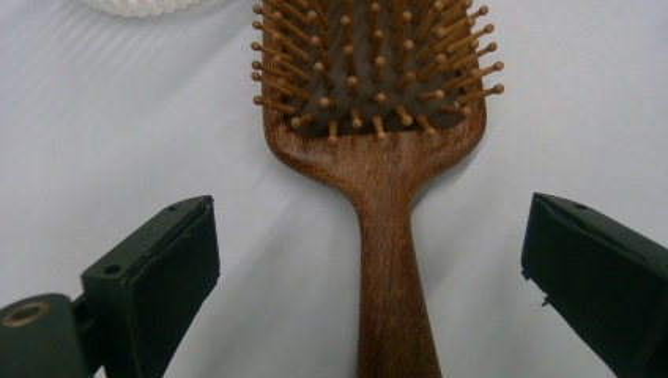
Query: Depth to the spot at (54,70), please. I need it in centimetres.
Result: 15.3
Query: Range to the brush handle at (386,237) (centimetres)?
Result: 11.1
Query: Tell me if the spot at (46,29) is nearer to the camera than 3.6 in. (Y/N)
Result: N
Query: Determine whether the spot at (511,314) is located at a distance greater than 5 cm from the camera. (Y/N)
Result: Y
